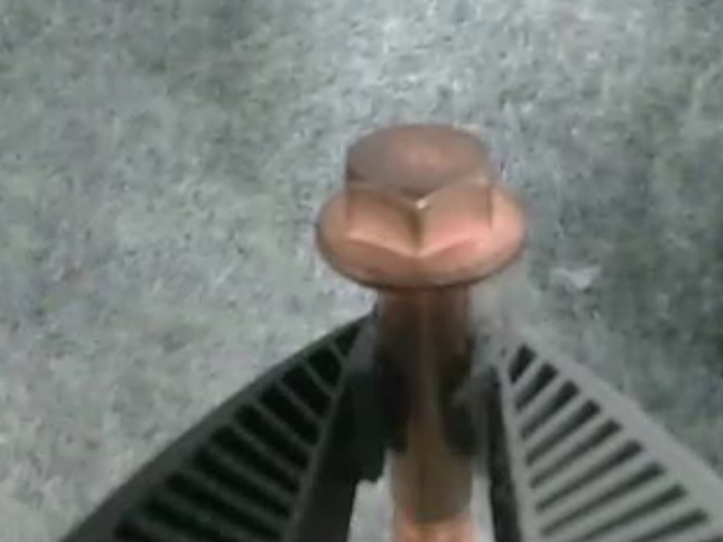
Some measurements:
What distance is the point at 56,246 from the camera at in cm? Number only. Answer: 24.0
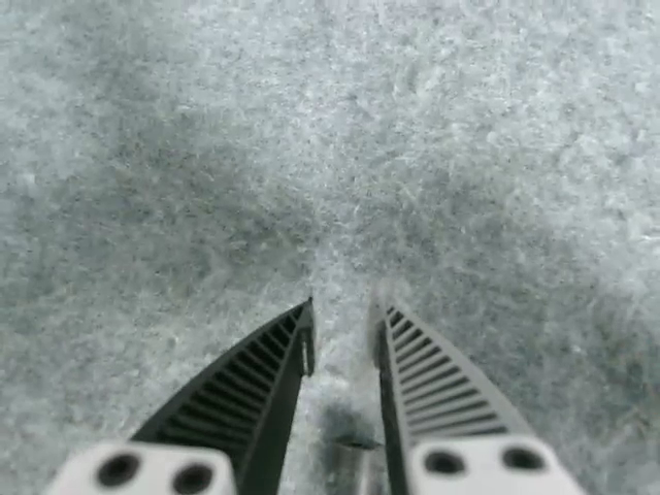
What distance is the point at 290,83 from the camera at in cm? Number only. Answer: 18.3
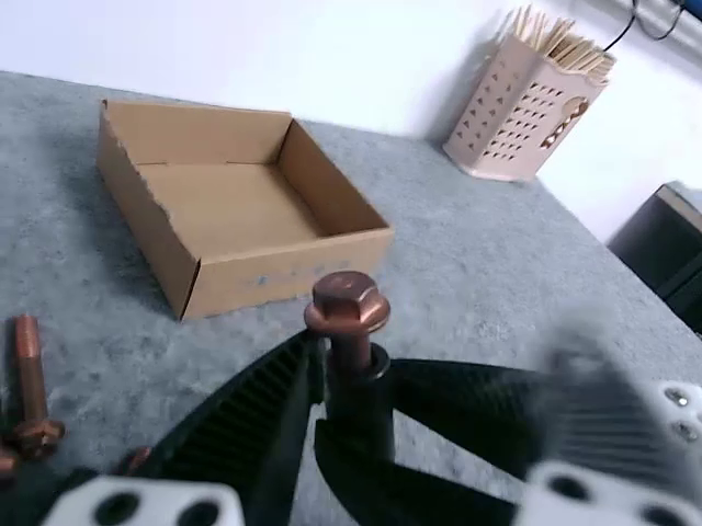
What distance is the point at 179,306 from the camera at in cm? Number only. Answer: 27.5
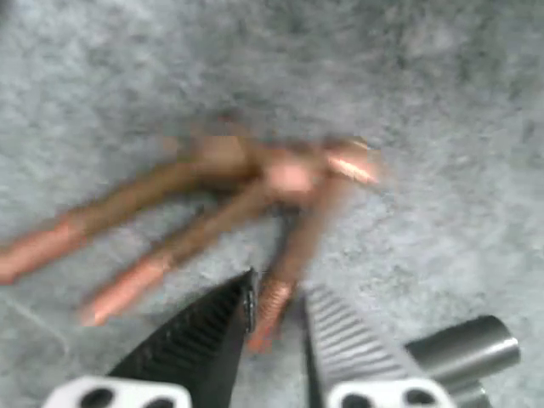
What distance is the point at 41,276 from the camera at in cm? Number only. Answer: 11.3
